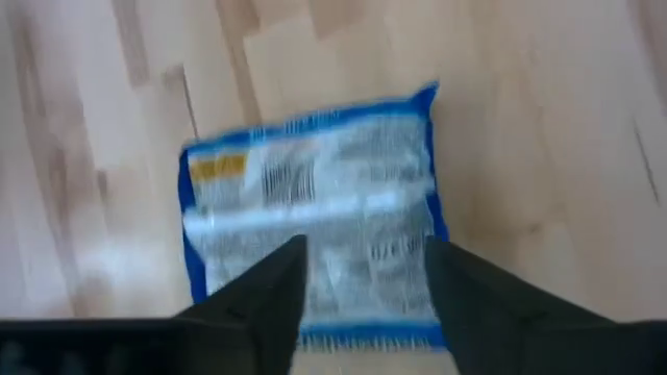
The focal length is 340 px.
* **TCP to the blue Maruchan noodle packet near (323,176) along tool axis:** 2.8 in
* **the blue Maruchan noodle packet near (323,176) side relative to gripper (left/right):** left
